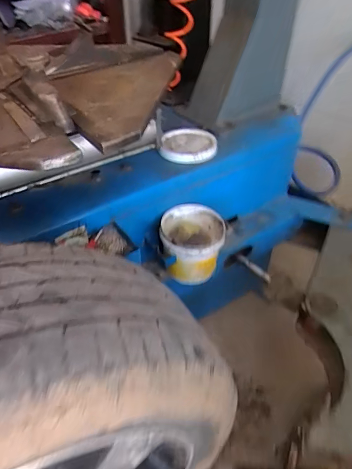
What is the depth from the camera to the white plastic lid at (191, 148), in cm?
78.9
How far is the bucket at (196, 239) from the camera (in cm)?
74.0
